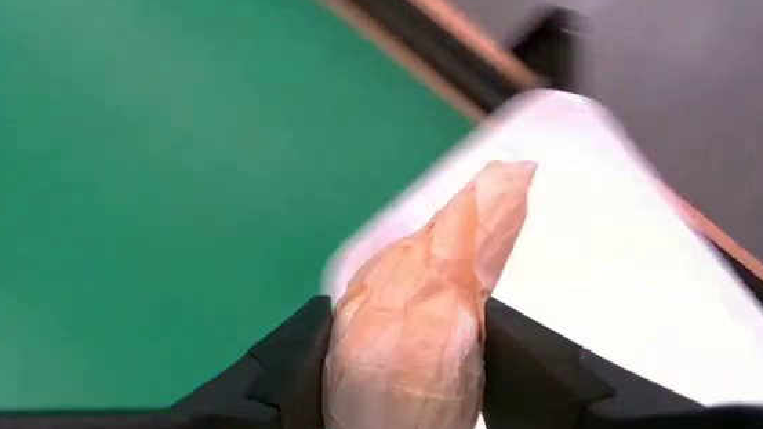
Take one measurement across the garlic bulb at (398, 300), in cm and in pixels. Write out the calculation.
Real span ~ 3.0 cm
Endpoints: (346, 288), (485, 321)
Span in pixels = sqrt((485 - 346)**2 + (321 - 288)**2) = 143 px
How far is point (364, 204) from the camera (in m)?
0.26
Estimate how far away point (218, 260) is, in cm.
26.5
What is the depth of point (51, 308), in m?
0.27
